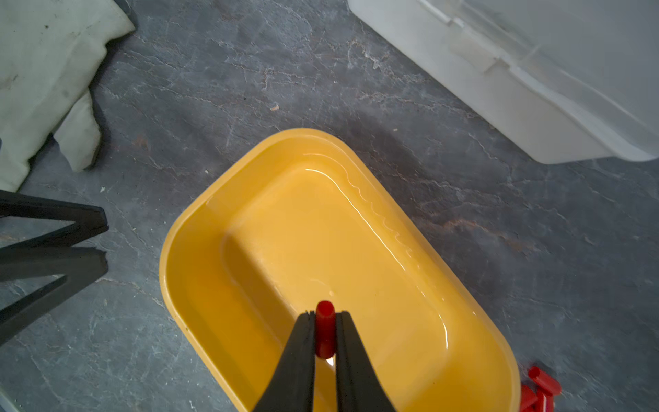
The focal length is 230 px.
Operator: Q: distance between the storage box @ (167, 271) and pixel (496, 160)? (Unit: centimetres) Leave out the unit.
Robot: 29.2
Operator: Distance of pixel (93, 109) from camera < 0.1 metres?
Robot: no
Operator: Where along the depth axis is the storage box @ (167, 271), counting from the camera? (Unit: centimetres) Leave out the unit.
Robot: 16.1
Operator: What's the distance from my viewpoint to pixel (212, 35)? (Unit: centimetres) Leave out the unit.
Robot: 23.6
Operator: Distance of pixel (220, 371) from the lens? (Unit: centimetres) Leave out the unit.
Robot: 15.9
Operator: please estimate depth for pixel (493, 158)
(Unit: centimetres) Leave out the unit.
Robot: 22.1
